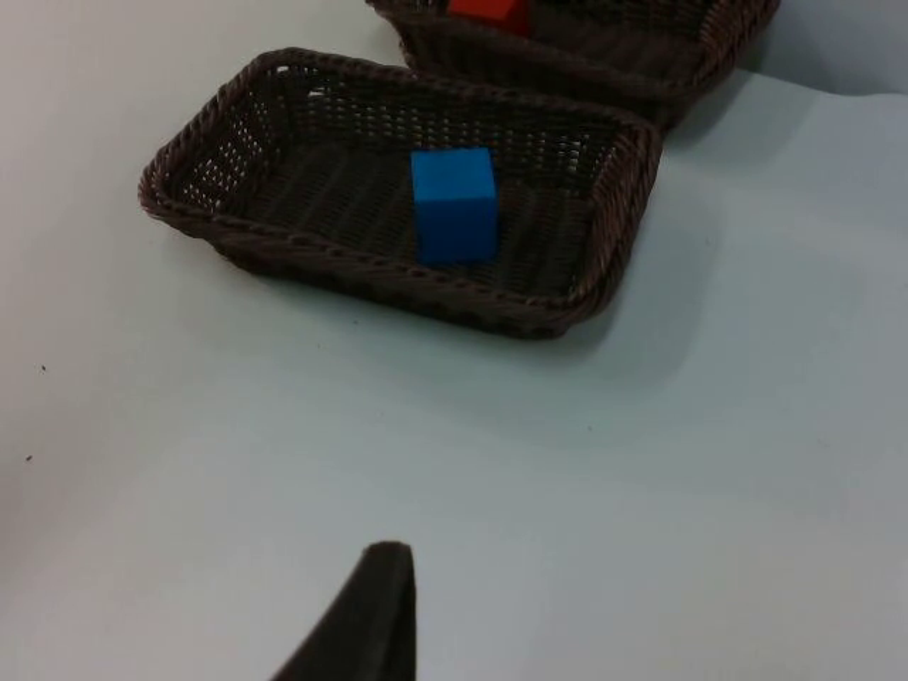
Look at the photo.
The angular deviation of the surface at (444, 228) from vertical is 3 degrees.
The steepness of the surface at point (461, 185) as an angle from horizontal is 3 degrees.
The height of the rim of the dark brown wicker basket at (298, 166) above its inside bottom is 0.051 m.
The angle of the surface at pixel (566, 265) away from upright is 89 degrees.
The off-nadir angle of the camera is 43 degrees.
